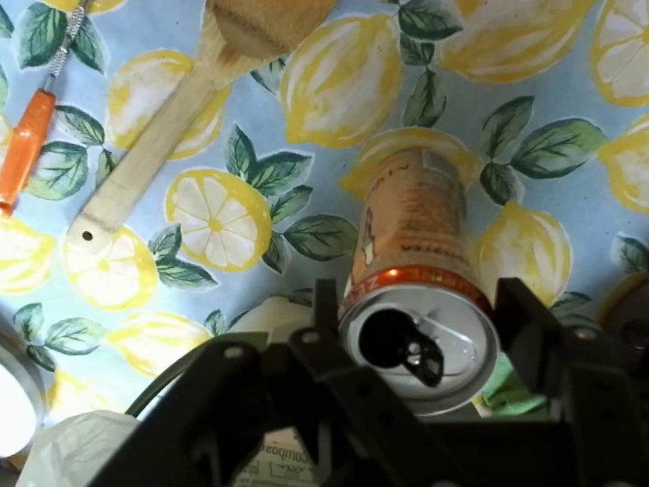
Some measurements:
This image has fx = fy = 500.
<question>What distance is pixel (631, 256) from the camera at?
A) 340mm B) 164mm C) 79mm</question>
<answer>A)</answer>
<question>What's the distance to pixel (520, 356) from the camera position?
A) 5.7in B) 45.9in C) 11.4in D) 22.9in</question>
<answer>A)</answer>
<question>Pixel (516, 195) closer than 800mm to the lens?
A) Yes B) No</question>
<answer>A)</answer>
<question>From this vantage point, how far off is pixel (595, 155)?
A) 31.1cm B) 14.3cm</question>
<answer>A)</answer>
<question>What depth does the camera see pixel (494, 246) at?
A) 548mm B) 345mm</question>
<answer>B)</answer>
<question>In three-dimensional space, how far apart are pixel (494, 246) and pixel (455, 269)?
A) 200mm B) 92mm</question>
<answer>A)</answer>
